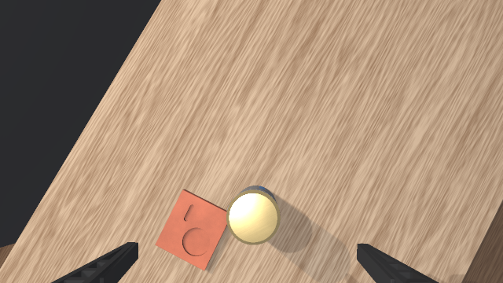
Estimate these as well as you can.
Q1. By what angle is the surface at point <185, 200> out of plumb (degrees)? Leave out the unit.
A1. 89

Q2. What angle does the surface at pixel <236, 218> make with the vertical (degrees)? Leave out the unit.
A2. 90

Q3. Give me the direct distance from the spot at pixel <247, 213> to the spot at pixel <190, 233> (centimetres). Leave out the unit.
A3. 16

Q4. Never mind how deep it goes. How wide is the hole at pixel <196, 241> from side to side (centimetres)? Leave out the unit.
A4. 4

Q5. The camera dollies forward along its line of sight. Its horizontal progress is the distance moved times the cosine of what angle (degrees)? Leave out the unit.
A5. 84

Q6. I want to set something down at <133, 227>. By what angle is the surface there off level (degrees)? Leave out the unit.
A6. 0

